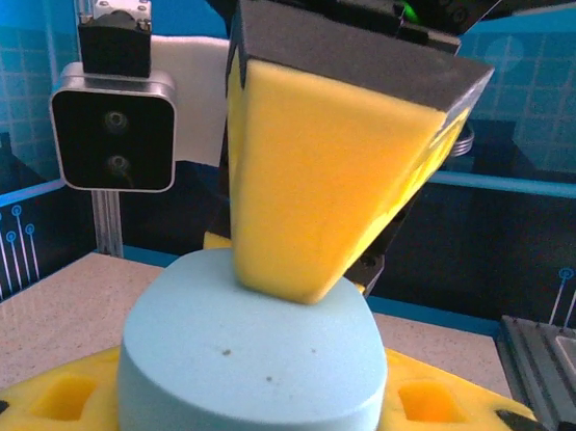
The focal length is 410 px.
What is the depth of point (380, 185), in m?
0.063
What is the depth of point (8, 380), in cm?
46.6
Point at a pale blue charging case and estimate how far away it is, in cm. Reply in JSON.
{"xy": [237, 376], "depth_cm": 4.8}
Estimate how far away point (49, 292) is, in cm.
65.6
